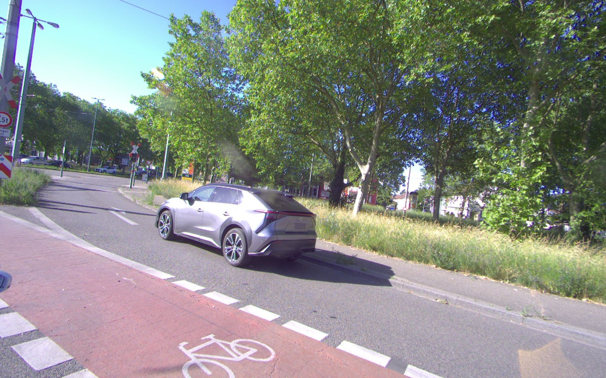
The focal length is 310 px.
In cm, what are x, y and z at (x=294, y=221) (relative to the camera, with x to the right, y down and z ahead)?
(-19, 43, 583)

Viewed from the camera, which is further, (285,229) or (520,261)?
(520,261)

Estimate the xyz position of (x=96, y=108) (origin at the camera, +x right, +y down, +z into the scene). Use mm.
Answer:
(-52258, -21495, 78439)

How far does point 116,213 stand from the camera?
12104mm

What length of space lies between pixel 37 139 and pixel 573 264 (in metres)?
79.7

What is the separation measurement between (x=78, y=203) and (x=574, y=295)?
671 inches

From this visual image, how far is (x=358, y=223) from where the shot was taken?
10.9 meters

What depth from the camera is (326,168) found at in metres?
56.6

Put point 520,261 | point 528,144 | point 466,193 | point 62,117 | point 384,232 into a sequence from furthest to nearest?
point 62,117 → point 466,193 → point 528,144 → point 384,232 → point 520,261

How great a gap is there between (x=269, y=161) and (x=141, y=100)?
36.0 feet

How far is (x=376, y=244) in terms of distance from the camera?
30.5ft

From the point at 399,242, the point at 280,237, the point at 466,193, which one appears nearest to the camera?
the point at 280,237

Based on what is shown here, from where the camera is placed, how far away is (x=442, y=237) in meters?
8.91

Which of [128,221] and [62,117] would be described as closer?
[128,221]

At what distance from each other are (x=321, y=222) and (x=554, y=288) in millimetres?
5317

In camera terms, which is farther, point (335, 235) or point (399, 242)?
point (335, 235)

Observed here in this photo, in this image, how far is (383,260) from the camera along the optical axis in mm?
8552

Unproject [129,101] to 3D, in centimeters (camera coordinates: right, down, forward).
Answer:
(-1302, -690, 2321)

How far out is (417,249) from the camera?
8213 millimetres

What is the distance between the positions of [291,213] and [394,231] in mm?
4557

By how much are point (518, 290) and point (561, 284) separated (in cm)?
83

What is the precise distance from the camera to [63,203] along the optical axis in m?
12.8

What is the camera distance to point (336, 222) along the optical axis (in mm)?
11126
